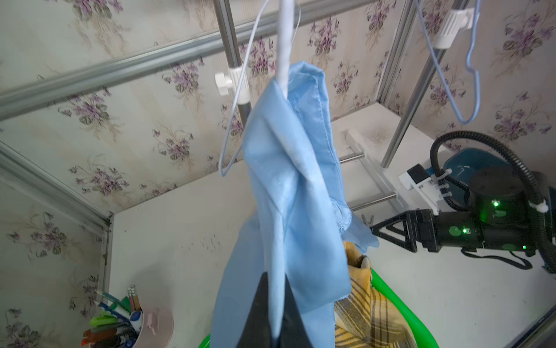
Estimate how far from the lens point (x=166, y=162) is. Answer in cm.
That's 63.6 centimeters.
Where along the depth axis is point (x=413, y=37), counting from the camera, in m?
Looks like 0.708 meters.
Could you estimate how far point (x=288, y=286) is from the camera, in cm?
Around 8.2 centimeters.
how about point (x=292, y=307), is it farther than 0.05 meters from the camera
yes
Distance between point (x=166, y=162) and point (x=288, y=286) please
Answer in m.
About 0.663 meters, straight-line.
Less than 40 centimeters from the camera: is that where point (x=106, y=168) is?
no
